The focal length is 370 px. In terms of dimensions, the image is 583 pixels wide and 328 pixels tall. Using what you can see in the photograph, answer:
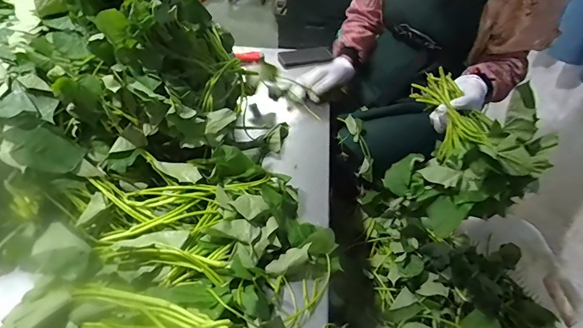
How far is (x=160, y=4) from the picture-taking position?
1.847ft

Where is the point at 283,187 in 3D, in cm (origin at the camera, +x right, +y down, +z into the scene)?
(-1.4, 4.0, 62.6)

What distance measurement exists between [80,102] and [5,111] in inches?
3.67

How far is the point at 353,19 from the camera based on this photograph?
3.464 feet

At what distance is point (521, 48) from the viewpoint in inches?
31.59

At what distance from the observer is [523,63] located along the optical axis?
0.813 metres

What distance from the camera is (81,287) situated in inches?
17.48

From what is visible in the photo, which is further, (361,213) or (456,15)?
(361,213)

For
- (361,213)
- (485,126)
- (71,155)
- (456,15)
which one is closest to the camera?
(71,155)

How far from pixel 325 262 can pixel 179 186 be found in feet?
0.857

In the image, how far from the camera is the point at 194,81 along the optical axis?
670mm

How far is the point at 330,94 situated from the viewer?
1065 millimetres

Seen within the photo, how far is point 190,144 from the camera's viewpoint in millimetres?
594

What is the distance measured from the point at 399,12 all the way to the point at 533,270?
699 millimetres

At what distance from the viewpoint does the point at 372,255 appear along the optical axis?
2.698 feet

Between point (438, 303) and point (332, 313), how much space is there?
0.723 feet

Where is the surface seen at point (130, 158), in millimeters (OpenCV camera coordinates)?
(-261, -10, 598)

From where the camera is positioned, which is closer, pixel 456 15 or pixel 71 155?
pixel 71 155

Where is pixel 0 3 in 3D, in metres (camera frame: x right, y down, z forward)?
(-0.500, -0.276, 0.632)

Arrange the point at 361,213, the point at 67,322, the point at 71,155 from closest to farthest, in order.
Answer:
1. the point at 67,322
2. the point at 71,155
3. the point at 361,213

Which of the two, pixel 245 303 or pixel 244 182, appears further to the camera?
pixel 244 182

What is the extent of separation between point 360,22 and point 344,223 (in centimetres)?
57.2

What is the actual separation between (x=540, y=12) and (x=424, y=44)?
246mm
